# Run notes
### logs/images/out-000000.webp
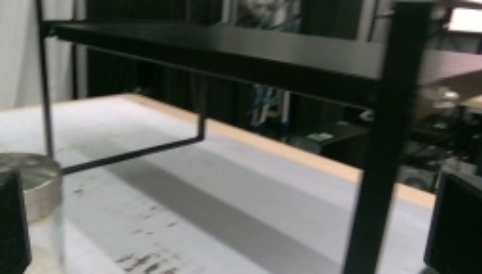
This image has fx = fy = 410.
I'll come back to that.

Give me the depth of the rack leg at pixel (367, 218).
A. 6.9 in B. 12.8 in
A. 6.9 in
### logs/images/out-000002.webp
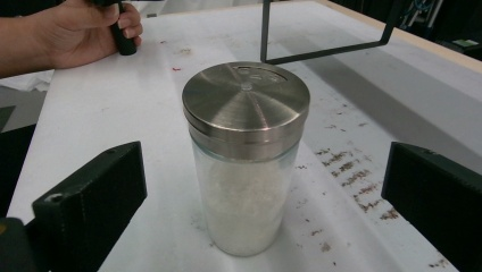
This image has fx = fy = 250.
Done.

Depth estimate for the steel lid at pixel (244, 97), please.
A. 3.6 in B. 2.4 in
A. 3.6 in
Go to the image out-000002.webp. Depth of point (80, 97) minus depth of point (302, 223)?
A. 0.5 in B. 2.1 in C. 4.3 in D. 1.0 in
C. 4.3 in
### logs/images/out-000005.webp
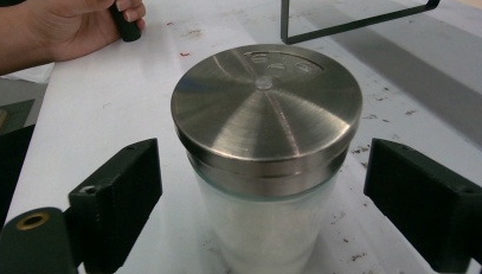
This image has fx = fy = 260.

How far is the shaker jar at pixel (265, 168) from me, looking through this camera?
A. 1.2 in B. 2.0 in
B. 2.0 in
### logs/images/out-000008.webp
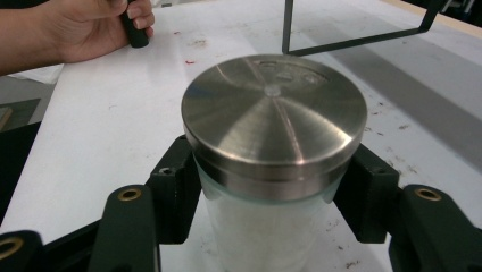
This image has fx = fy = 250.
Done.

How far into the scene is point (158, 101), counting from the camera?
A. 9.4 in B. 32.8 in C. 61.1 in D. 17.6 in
A. 9.4 in
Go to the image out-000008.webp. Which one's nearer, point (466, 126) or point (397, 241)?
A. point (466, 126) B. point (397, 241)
B. point (397, 241)
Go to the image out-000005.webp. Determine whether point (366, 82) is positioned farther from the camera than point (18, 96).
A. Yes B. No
B. No
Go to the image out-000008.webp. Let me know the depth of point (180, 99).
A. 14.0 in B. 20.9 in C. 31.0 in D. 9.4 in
D. 9.4 in
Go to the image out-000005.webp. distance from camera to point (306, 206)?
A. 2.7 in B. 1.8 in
A. 2.7 in
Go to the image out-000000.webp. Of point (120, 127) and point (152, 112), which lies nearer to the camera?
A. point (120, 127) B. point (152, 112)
A. point (120, 127)
